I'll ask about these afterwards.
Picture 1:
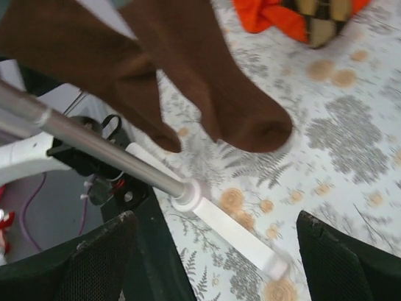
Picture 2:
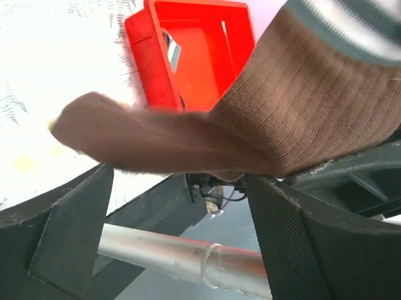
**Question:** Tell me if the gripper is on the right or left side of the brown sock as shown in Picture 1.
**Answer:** right

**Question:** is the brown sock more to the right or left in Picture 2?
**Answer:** right

